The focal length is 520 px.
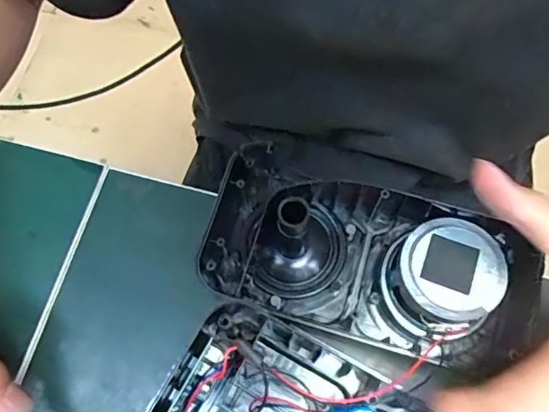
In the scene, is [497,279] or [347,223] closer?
[497,279]

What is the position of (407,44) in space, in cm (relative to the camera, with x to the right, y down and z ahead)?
(8.3, -10.1, 32.5)

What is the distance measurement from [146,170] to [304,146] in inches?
34.67

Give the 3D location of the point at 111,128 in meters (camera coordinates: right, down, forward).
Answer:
(-0.393, -0.186, 1.244)

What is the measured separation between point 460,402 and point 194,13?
29.2 centimetres

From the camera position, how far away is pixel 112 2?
0.383 m

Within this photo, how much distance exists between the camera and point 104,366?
0.297 meters

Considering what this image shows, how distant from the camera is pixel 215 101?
1.417ft

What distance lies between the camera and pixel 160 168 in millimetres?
1269

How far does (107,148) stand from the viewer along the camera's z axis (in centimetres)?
125.4

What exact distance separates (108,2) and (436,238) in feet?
0.933

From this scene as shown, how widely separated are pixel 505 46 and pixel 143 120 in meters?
1.039

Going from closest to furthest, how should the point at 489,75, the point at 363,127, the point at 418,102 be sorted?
the point at 489,75
the point at 418,102
the point at 363,127

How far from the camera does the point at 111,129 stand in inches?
48.99

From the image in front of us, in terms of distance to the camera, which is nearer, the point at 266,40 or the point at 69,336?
the point at 69,336

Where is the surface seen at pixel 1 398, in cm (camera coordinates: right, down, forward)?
(-13.4, 9.4, 25.2)

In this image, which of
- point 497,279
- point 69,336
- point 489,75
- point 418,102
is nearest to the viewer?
point 497,279

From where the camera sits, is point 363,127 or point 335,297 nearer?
point 335,297

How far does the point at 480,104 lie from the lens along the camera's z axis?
36.8cm

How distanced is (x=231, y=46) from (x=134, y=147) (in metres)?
0.935

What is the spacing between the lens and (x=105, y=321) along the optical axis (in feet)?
1.008

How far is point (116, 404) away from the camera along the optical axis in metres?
0.294

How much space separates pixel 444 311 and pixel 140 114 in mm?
1090
